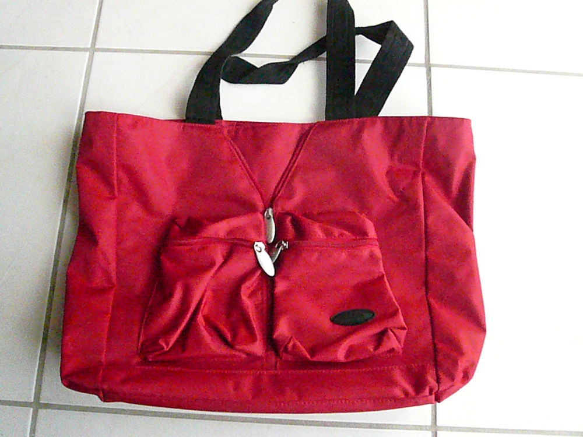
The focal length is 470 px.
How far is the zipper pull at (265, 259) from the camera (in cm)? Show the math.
Edge pixels: (256, 241), (271, 277)
True size ≈ 3.6 cm
Apparent size = √((271 - 256)² + (277 - 241)²) = 39 px
Depth = focal length × true size / apparent size = 470 × 3.6 / 39 = 43.4 cm
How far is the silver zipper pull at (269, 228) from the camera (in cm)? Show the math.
Edge pixels: (268, 207), (271, 243)
True size ≈ 3.5 cm
Apparent size = √((271 - 268)² + (243 - 207)²) = 36 px
Depth = focal length × true size / apparent size = 470 × 3.5 / 36 = 45.7 cm
